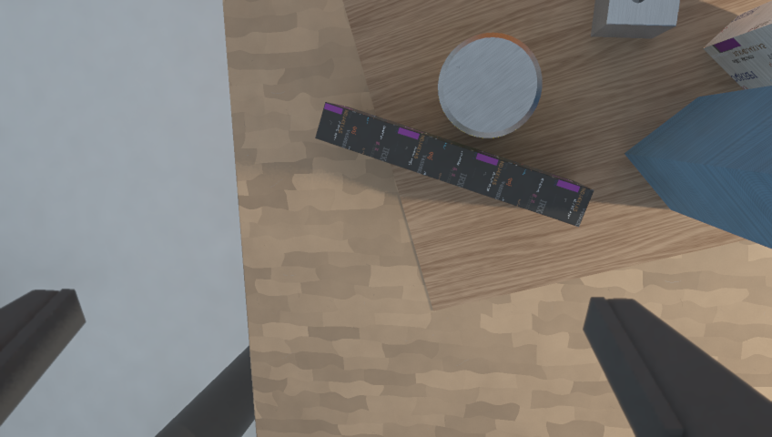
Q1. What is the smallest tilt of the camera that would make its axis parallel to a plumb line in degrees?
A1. 13 deg.

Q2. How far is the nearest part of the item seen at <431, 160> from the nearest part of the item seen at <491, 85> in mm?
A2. 11 mm.

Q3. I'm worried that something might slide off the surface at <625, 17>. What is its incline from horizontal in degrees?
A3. 0 deg.

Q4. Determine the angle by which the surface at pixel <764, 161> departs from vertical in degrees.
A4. 0 deg.

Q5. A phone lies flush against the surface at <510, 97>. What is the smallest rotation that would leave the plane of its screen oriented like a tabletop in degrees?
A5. 0 deg.

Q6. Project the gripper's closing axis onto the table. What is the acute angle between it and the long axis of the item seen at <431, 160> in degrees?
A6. 17 deg.

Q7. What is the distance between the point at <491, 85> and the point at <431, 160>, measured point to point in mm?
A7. 78 mm.

